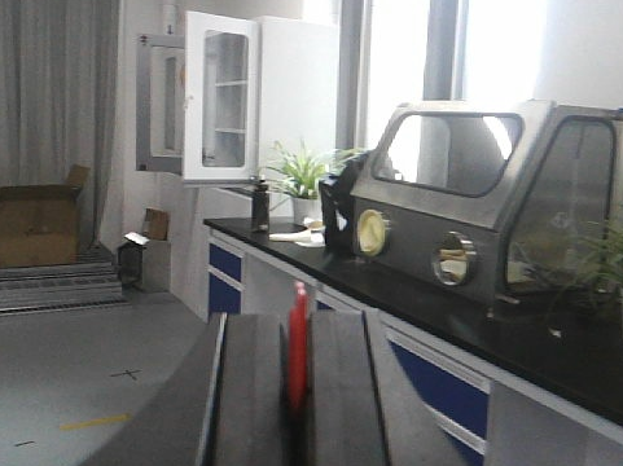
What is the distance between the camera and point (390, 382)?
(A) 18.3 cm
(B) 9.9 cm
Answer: (B) 9.9 cm
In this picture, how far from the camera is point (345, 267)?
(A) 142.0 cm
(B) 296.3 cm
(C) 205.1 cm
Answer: (C) 205.1 cm
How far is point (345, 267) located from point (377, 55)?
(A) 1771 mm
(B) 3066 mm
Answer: (A) 1771 mm
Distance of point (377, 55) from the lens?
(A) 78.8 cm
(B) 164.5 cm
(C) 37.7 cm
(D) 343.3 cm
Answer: (D) 343.3 cm
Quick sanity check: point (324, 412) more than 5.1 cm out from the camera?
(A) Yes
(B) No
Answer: (A) Yes
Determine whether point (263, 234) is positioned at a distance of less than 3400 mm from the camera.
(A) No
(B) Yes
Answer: (B) Yes
